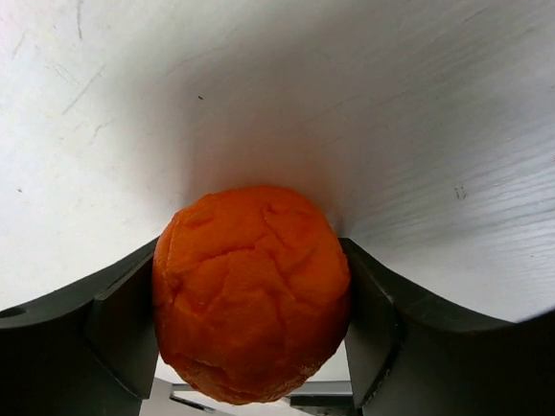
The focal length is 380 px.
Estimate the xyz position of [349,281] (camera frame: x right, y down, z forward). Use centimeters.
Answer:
(2.2, 2.2, 11.6)

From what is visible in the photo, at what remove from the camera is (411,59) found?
0.276 ft

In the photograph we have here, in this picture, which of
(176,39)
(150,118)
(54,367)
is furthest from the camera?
(150,118)

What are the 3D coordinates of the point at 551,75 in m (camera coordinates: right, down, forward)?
(0.060, -0.029, 0.082)

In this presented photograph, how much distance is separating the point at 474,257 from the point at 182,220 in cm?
11.0

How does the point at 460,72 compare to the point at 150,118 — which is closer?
the point at 460,72

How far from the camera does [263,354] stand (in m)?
0.097

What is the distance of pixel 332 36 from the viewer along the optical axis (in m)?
0.083

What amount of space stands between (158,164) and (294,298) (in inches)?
2.58

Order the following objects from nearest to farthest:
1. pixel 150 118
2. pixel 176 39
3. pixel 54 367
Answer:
1. pixel 54 367
2. pixel 176 39
3. pixel 150 118

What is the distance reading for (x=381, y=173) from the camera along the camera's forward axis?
0.115m

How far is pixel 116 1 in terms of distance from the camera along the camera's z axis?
0.083 meters

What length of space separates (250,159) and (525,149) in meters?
0.076

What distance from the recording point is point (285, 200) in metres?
0.117

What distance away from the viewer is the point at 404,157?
0.356ft

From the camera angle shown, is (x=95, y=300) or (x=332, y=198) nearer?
(x=95, y=300)

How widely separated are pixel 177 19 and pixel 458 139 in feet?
0.252

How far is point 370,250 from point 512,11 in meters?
0.097

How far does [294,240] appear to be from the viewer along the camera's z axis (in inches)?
4.26

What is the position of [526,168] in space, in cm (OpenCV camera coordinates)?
(6.9, -1.1, 10.5)

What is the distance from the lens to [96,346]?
0.269 ft

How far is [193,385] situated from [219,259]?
0.135 ft
